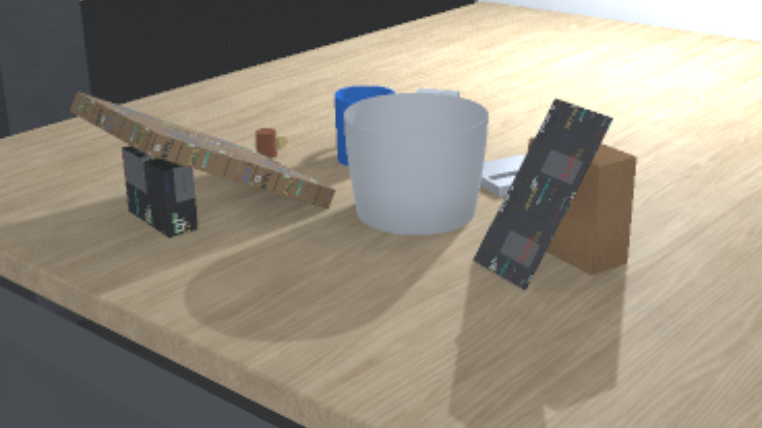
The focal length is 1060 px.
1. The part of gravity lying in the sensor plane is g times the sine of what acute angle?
about 67 degrees
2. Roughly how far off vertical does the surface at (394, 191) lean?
about 7 degrees
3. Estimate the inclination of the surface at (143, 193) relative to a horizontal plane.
about 90 degrees
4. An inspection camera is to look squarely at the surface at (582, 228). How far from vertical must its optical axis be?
about 90 degrees
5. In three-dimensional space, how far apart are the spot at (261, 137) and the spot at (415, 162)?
about 30.2 cm
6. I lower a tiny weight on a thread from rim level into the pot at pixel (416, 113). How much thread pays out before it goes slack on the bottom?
about 9.9 cm
